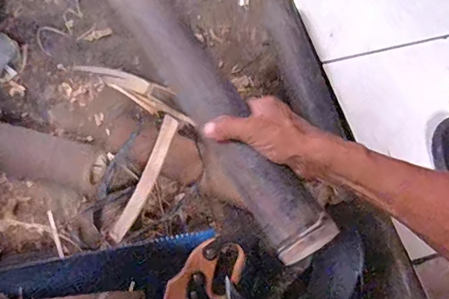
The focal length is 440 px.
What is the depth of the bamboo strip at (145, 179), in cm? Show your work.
Edges: (175, 118), (116, 244)
True size ≈ 21.9 cm
Size in the image = √((175 − 116)² + (244 − 118)²) = 139 px
Depth = focal length × true size ÷ size in the image = 440 × 21.9 ÷ 139 = 69.3 cm
